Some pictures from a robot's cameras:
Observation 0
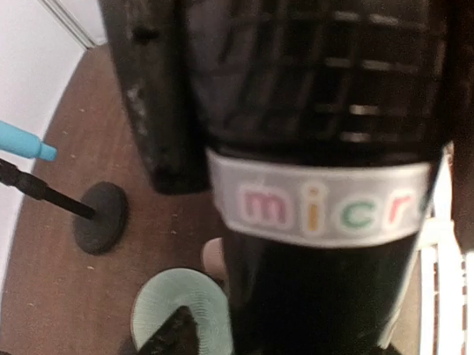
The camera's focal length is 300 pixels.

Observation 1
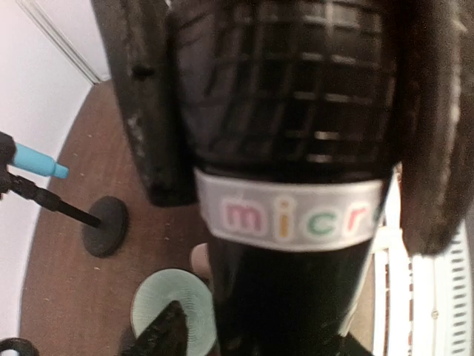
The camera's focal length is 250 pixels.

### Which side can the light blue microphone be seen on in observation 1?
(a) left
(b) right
a

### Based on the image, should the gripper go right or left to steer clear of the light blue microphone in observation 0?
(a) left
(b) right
b

